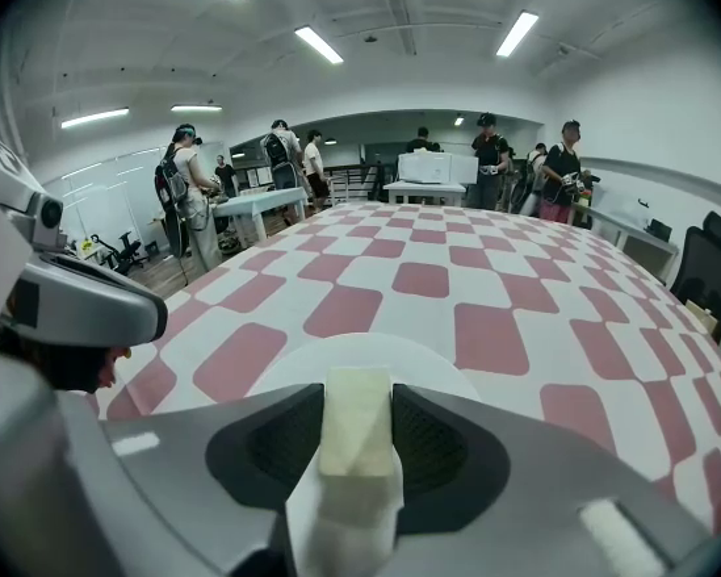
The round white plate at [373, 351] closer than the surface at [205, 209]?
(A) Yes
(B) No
A
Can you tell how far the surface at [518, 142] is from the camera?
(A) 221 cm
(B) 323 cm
B
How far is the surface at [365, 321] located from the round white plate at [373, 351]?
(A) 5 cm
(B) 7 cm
A
